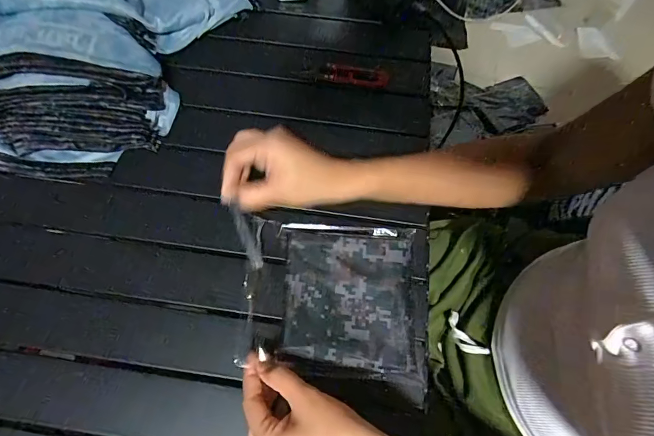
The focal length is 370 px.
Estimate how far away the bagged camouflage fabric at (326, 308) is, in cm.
35.5
